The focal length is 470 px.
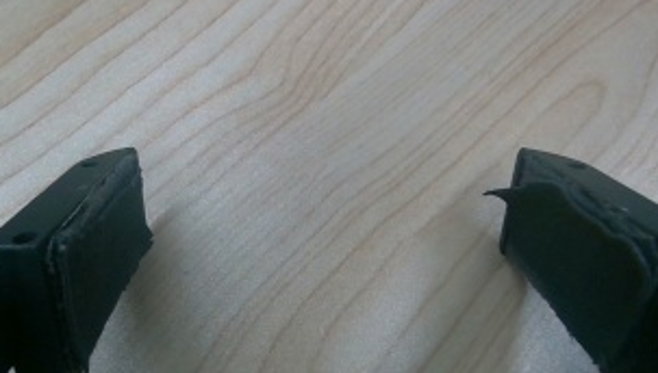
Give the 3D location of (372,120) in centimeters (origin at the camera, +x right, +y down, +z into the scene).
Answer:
(1.0, -1.6, 11.7)

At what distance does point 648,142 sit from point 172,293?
11.7cm

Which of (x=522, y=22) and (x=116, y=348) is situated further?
(x=522, y=22)

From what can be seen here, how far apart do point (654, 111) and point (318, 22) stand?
0.289 feet

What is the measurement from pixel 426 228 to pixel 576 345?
0.04 meters

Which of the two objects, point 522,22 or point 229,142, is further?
point 522,22

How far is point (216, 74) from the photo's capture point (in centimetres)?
11.9

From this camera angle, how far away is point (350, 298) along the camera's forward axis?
9.8cm

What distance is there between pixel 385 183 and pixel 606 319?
51 mm

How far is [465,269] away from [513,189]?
0.068 feet

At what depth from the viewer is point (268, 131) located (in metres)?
0.11

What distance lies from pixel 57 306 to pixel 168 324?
0.115ft

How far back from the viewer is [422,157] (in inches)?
4.47

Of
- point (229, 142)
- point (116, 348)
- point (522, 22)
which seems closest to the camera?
point (116, 348)

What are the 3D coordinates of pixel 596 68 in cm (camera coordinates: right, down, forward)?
(6.9, -3.1, 12.9)

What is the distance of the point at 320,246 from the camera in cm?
10.2

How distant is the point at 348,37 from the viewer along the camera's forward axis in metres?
0.13

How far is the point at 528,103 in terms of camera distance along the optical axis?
0.12 m

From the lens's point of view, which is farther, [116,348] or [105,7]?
[105,7]

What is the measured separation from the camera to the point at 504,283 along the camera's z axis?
4.03 inches

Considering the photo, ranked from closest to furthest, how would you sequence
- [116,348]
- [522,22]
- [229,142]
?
[116,348]
[229,142]
[522,22]

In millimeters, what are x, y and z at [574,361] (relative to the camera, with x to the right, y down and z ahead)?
(48, 34, 97)

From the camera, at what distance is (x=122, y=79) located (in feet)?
0.38
